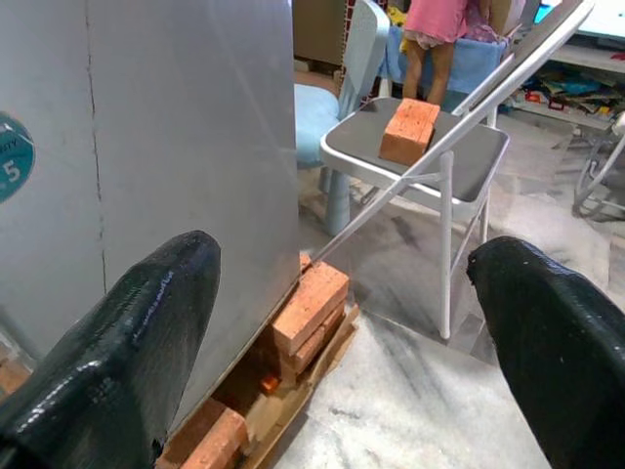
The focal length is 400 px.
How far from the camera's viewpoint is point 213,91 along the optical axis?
1.446ft

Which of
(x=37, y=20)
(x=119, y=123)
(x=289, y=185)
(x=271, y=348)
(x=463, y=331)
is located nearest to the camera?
(x=37, y=20)

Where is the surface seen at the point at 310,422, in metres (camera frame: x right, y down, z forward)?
(-0.006, 0.404, 0.840)

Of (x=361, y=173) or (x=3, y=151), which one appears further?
(x=361, y=173)

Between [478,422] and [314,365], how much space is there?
370 mm

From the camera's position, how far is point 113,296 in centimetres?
6.7

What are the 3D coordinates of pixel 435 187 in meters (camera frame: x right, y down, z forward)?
(0.248, -0.093, 0.803)

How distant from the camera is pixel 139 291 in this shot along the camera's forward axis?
6.8 cm

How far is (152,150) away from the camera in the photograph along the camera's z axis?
392 mm

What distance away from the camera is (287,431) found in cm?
82.6

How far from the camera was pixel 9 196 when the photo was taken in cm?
29.2

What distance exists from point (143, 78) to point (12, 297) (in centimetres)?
21.5

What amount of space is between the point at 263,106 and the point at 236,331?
14.69 inches

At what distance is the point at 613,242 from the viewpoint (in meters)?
1.297

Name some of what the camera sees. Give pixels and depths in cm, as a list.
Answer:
- brick [409, 130]: 85.7 cm

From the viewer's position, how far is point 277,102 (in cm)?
56.7

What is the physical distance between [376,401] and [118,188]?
73.2cm

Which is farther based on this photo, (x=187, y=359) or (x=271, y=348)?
(x=271, y=348)
